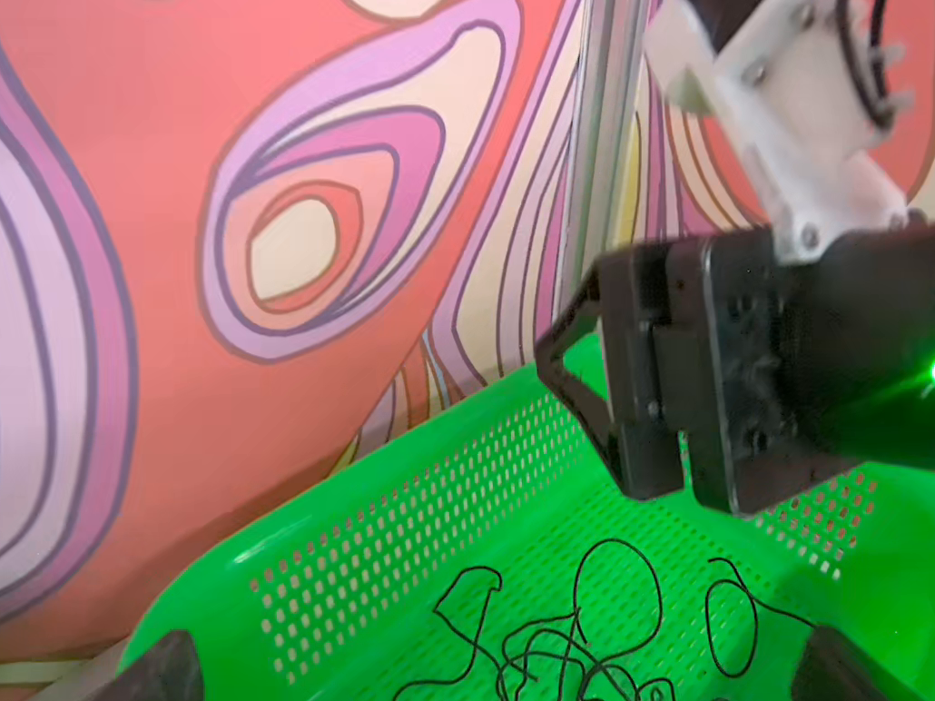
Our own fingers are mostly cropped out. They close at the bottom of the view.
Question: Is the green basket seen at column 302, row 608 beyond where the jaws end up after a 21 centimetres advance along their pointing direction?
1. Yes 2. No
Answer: 2. No

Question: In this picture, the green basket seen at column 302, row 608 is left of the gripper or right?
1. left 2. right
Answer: 1. left

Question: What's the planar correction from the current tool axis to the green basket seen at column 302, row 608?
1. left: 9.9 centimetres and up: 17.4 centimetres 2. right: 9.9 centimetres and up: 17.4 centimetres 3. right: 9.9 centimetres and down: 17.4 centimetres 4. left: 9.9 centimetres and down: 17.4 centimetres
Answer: 4. left: 9.9 centimetres and down: 17.4 centimetres

